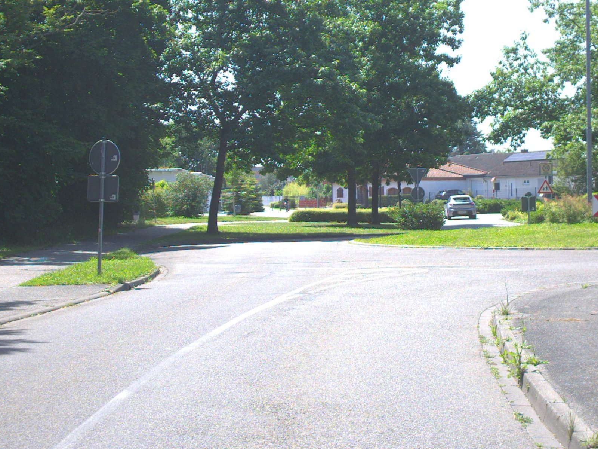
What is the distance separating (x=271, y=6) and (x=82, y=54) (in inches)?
303

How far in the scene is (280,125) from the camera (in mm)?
42217

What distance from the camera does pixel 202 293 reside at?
20617 millimetres

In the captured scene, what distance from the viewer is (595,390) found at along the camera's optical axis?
951cm

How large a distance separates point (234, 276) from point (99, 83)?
15.1 m

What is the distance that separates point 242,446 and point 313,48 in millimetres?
35531

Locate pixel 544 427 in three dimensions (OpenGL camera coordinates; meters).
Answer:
(1.65, -1.36, -8.63)

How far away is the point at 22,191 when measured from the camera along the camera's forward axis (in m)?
36.4

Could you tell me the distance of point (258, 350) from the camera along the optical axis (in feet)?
41.6

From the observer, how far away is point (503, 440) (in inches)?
325

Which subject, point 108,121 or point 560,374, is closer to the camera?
point 560,374

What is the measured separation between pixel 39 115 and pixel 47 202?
2.78 metres

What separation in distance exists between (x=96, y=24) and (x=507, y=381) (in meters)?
26.5

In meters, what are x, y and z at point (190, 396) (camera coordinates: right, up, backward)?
(-0.83, -1.31, -9.84)

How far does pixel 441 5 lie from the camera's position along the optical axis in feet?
200

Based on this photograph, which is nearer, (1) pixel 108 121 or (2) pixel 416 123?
(1) pixel 108 121

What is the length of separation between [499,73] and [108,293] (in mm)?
39048

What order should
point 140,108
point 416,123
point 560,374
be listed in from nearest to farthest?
point 560,374, point 140,108, point 416,123

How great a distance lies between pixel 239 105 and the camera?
42.6 metres

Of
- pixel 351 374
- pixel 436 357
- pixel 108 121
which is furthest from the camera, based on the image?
pixel 108 121

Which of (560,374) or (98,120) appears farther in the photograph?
(98,120)

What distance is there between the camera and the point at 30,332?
1511cm

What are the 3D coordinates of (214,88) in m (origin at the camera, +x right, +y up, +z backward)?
(-2.84, 4.54, -43.17)
